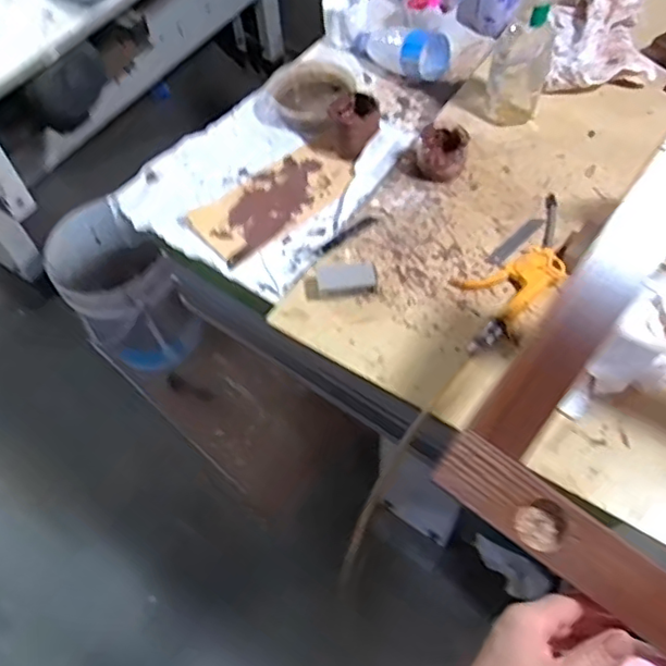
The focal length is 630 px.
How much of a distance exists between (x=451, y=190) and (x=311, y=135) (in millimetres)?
230

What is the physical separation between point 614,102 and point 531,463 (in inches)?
23.21

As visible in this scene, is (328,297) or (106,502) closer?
(328,297)

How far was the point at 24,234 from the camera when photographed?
5.908ft

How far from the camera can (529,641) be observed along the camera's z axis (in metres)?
0.416

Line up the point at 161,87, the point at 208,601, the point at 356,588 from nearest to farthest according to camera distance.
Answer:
1. the point at 356,588
2. the point at 208,601
3. the point at 161,87

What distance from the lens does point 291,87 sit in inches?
38.80

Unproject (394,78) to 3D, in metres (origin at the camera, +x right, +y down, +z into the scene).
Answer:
(0.096, -0.398, 0.996)

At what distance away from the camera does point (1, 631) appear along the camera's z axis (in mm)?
1433

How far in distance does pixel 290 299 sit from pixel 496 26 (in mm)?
641

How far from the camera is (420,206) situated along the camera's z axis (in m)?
0.834

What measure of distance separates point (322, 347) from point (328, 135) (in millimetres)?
363

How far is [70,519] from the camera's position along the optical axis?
1526 millimetres

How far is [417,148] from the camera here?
0.877 metres

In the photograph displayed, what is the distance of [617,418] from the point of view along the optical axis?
2.152 feet

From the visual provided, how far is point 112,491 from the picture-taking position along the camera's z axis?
1523 mm

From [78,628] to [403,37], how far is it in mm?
1394

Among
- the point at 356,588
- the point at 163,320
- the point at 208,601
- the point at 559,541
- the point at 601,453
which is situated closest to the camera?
the point at 559,541

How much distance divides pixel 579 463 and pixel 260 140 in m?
0.618

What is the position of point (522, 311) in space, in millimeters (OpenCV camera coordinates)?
(217, -24, 728)

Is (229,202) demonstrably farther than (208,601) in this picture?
No

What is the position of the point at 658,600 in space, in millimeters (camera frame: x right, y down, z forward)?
(218, 178, 426)

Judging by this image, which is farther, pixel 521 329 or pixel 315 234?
pixel 315 234
